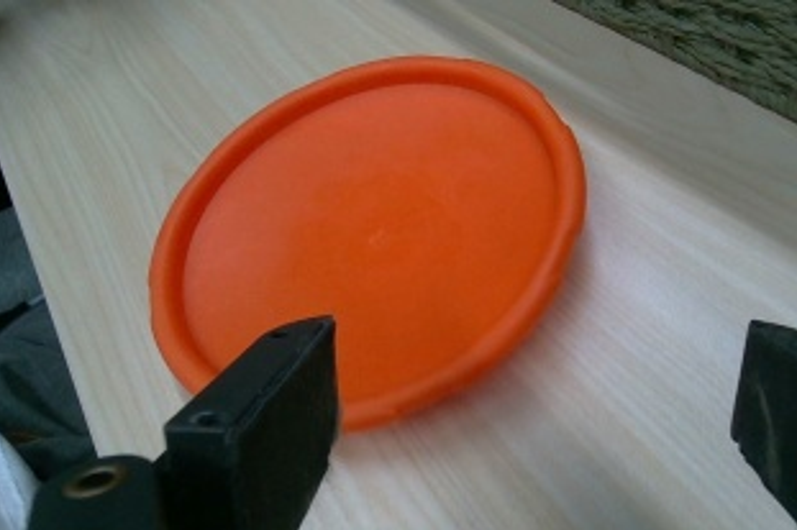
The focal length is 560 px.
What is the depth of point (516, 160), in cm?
19.0
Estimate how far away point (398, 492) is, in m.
0.158
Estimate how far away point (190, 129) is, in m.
0.266
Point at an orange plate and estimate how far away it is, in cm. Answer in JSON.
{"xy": [377, 211], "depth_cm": 20.2}
